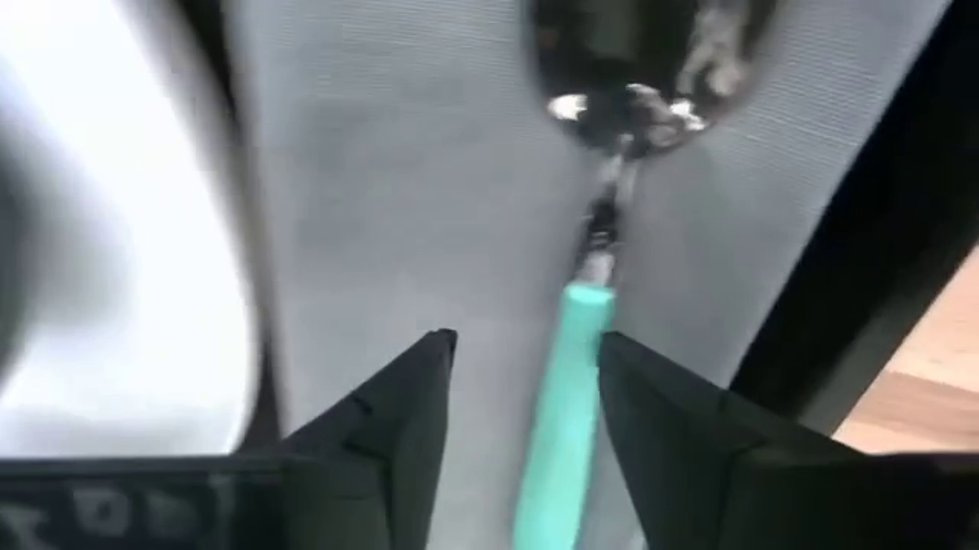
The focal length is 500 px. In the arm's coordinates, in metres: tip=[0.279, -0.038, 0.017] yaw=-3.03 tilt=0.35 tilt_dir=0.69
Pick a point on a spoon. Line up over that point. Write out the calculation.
Spoon: pixel (589, 330)
Going straight down, the gripper lands at: (550, 310)
Gap right in the image ≈ 0.010 m
Gap up in the image ≈ 0.004 m
Image right, in the arm's axes = (cos(yaw), sin(yaw)) = (cos(-3.03), sin(-3.03)) = (-0.994, -0.111)
Image up, in the arm's axes = (-sin(yaw), cos(yaw)) = (0.111, -0.994)
Move = gap right * image right + gap up * image up = 0.010 * (-0.994, -0.111) + 0.004 * (0.111, -0.994) = (-0.009, -0.005) m
New position = tip + move = (0.279, -0.038) + (-0.009, -0.005) = (0.270, -0.043) m
Distance to move = sqrt((-0.009)^2 + (-0.005)^2) = 0.010 m
Lined up already (within 0.02 m)? 0.010 < 0.02, so yes
